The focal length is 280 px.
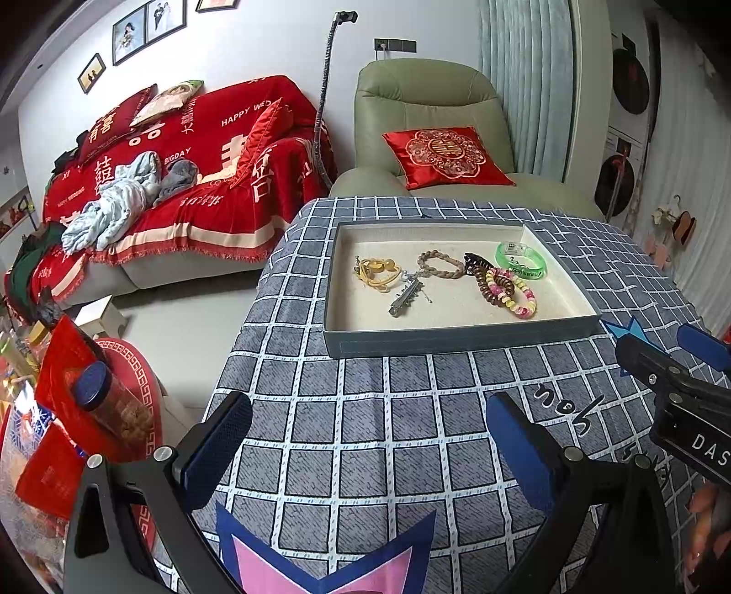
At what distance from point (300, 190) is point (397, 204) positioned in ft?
1.630

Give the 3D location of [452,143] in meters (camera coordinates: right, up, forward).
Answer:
(0.324, 0.658, 0.920)

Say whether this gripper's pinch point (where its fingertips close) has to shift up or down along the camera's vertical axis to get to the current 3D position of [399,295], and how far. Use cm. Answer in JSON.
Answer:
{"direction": "up", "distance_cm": 5.3}

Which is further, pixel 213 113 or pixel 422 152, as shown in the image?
pixel 213 113

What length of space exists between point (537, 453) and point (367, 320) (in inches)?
8.87

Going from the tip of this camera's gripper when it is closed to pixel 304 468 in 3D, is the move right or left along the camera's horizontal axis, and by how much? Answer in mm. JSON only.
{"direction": "left", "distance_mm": 47}

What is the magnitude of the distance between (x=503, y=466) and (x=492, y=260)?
0.897ft

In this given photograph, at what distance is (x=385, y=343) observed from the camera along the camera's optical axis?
23.6cm

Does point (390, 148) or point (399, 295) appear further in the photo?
point (390, 148)

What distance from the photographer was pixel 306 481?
0.560 feet

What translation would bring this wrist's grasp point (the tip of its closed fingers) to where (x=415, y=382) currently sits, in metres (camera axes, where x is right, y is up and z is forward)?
(0.039, -0.023, 0.098)

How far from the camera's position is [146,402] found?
41.1 centimetres

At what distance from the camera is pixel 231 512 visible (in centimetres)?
14.6

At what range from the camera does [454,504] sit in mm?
151

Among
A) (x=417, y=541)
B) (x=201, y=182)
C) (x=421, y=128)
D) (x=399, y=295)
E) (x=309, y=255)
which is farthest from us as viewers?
(x=201, y=182)

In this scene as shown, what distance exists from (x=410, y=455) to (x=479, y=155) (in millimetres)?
1094

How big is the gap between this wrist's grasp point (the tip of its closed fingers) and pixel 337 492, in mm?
97

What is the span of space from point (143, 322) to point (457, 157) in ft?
5.297

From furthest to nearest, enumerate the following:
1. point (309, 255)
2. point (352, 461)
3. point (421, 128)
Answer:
1. point (421, 128)
2. point (309, 255)
3. point (352, 461)

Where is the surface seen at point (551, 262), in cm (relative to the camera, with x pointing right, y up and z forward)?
(24.6, 6.7, 31.9)

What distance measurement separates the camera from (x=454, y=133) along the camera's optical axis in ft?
3.157

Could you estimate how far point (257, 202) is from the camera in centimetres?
82.1

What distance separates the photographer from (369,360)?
0.247 metres

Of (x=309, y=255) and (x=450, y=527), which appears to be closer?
(x=450, y=527)

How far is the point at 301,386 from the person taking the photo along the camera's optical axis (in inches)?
9.16

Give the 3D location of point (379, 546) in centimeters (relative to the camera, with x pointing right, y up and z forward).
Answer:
(0.7, -14.8, 13.3)

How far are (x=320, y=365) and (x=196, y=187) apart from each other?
1282 millimetres
